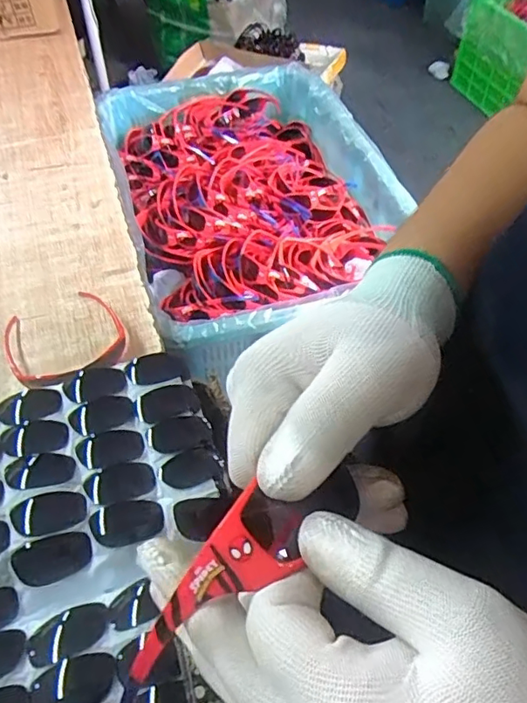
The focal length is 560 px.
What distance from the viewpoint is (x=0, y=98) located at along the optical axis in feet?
3.31

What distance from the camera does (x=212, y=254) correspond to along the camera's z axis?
885mm

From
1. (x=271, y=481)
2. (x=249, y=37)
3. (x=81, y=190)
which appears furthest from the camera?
(x=249, y=37)

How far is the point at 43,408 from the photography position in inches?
19.63

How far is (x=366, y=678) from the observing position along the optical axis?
162 millimetres

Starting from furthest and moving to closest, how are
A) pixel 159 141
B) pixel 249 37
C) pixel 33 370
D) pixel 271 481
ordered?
pixel 249 37 > pixel 159 141 > pixel 33 370 > pixel 271 481

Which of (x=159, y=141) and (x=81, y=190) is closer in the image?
(x=81, y=190)

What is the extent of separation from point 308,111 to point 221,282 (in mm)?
605

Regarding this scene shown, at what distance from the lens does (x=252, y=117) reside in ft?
4.04

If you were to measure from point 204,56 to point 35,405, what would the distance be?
1717mm

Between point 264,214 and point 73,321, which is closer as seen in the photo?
point 73,321

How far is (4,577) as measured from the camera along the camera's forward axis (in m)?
0.41

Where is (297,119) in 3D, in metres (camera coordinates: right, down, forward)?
(0.075, -0.516, 1.244)

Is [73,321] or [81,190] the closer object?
[73,321]

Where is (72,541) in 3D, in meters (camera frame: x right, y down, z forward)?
(-0.153, 0.152, 0.448)

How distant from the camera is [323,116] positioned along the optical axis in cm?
117.2

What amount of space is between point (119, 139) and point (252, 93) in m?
0.31

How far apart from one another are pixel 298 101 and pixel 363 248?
19.12 inches

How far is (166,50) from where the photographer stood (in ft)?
7.99

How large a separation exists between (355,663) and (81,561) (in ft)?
1.11

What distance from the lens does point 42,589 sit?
0.41 metres

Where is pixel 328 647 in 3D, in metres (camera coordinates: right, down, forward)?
(0.020, 0.089, 0.168)

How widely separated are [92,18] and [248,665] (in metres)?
2.33
